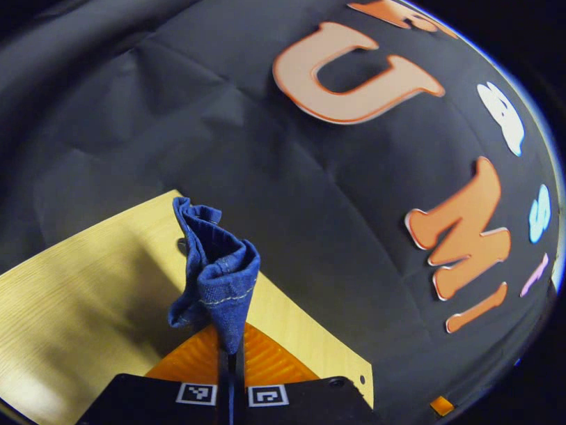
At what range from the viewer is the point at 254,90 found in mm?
460

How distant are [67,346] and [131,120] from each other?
609mm

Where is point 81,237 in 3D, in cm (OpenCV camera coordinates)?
(-33.7, 4.2, 26.2)

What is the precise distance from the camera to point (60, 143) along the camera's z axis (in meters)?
0.351

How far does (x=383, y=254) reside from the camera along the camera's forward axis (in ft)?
1.876

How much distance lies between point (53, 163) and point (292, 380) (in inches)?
29.53

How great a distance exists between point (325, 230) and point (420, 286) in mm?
384

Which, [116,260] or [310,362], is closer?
[116,260]

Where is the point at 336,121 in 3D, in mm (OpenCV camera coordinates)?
(130, -231, 459)

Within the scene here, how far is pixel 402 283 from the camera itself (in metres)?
0.590

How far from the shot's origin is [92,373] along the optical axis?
0.126 meters

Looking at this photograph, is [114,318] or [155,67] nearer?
[114,318]

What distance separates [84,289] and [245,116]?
0.524m

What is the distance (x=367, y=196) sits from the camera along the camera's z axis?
0.521m

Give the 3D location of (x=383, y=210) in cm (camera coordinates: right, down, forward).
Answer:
(25.8, -1.0, 52.6)

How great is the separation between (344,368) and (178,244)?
2.552 feet

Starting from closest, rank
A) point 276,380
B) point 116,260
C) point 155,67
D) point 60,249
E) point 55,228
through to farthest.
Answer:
point 276,380, point 60,249, point 116,260, point 155,67, point 55,228

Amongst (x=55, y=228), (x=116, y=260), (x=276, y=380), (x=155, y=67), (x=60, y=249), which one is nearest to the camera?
(x=276, y=380)

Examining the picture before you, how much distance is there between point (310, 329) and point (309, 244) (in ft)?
1.164

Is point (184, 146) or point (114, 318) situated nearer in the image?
point (114, 318)

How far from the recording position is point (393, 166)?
1.575 ft

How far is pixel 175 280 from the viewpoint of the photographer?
0.385m

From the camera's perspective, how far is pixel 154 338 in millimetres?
249
